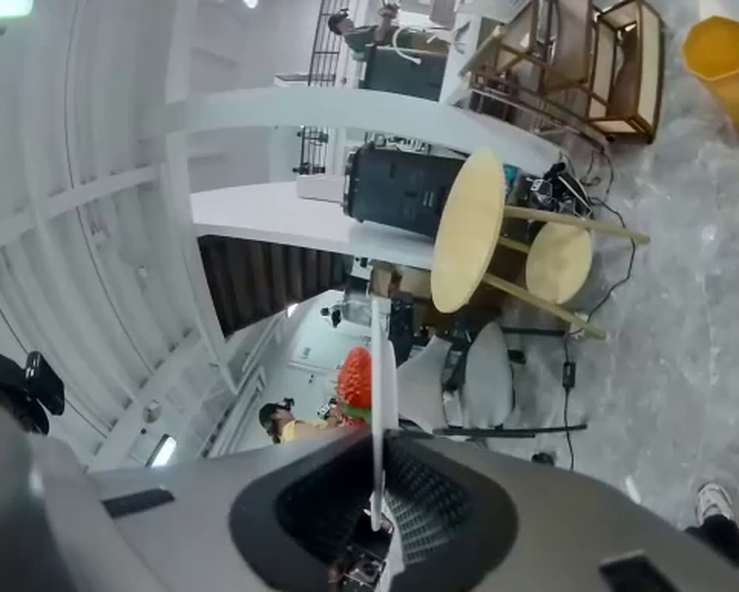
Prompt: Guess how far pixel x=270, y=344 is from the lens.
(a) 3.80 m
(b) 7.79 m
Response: (a) 3.80 m

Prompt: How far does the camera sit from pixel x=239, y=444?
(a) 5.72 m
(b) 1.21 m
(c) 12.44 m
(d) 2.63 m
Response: (d) 2.63 m

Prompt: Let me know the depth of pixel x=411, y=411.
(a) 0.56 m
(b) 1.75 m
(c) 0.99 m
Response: (c) 0.99 m

